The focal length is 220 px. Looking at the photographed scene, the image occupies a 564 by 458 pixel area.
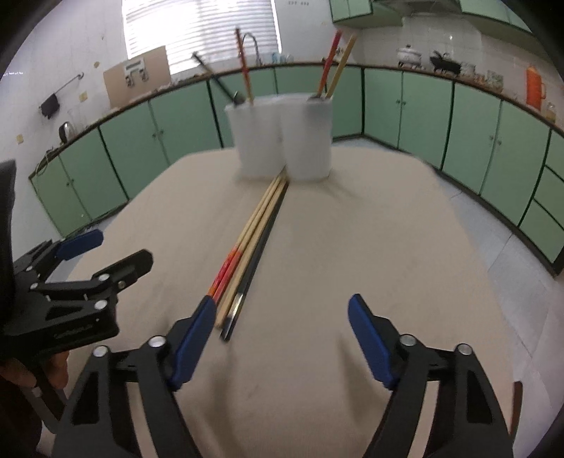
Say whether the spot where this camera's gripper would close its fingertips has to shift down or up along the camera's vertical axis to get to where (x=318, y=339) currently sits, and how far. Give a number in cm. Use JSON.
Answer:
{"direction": "down", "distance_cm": 3.5}

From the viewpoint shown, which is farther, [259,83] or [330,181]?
[259,83]

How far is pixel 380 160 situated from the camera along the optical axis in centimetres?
35.3

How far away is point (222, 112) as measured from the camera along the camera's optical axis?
133.2cm

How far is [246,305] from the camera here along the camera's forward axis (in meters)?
0.172

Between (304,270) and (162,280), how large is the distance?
0.147m

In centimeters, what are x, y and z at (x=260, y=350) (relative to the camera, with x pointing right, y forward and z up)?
(-1.6, 14.1, -8.0)

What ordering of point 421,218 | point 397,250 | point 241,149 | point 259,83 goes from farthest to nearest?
point 259,83 > point 241,149 > point 421,218 > point 397,250

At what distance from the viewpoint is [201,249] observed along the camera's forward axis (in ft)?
0.752

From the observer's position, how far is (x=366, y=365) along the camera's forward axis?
0.122 m

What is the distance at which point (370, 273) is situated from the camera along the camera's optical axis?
180 mm

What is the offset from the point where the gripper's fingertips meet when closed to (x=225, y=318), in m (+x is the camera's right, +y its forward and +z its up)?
(-0.046, 0.032, -0.026)

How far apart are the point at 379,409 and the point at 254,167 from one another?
331 millimetres

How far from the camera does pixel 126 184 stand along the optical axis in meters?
1.330

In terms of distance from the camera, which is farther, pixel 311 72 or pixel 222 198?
pixel 311 72

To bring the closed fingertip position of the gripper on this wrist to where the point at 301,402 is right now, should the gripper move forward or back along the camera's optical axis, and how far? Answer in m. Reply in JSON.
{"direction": "back", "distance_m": 0.019}

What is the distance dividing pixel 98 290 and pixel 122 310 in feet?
0.377

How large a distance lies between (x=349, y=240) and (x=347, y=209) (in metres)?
0.054

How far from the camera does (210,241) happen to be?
23.7 centimetres

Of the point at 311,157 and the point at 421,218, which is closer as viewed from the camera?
the point at 421,218

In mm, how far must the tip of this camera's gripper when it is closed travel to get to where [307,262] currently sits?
75

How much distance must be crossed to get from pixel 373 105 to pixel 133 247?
2087 millimetres

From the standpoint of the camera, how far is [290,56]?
1573 mm

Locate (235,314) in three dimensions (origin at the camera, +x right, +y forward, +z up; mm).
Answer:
(-37, 163, -59)

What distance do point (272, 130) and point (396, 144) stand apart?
1.761 meters

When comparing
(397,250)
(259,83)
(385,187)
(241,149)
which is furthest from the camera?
(259,83)

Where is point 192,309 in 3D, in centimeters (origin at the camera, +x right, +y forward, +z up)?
(-7.8, 17.2, -6.1)
